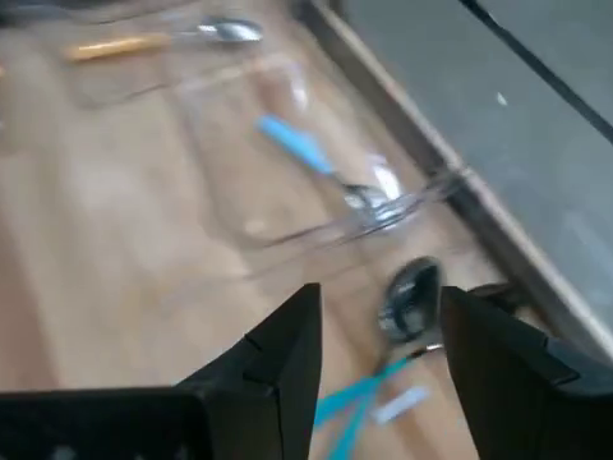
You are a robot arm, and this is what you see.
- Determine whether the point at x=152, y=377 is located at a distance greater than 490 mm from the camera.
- No
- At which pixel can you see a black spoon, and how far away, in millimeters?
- x=408, y=303, 307 mm
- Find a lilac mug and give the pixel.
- I can't see the lilac mug here.
